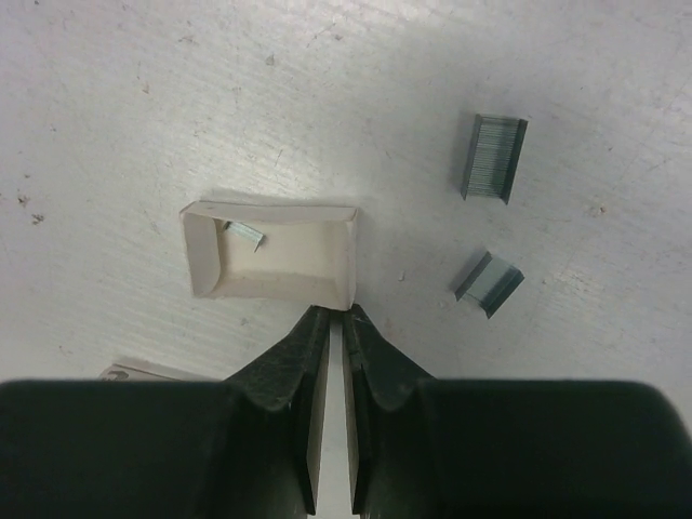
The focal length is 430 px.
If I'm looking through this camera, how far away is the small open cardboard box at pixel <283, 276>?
About 146mm
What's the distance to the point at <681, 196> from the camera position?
About 122mm
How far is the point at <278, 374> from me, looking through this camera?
About 83mm
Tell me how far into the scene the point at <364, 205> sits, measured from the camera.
About 134mm
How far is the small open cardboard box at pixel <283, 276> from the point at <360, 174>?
About 44mm
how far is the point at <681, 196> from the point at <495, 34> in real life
About 72mm
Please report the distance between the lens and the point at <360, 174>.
About 130mm
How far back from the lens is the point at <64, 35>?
About 124mm
